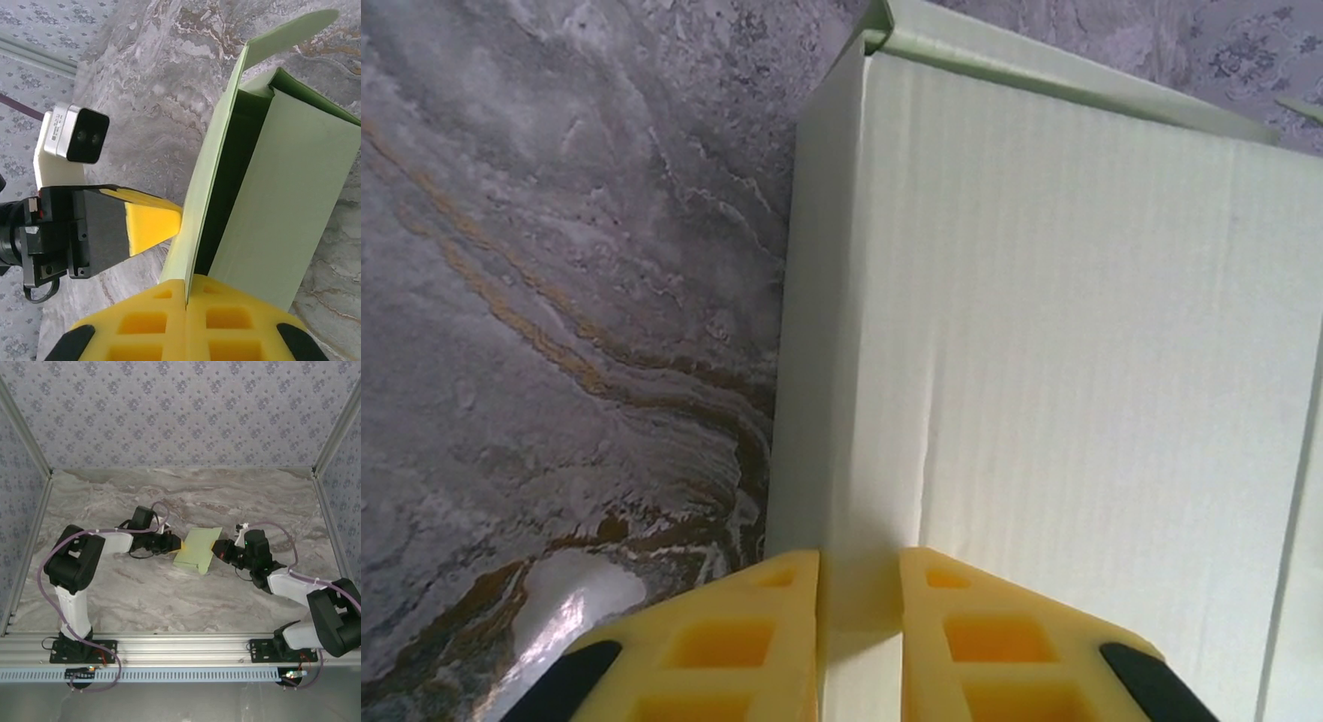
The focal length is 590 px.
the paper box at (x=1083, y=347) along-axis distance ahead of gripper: 2.7 cm
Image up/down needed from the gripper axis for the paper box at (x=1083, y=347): up
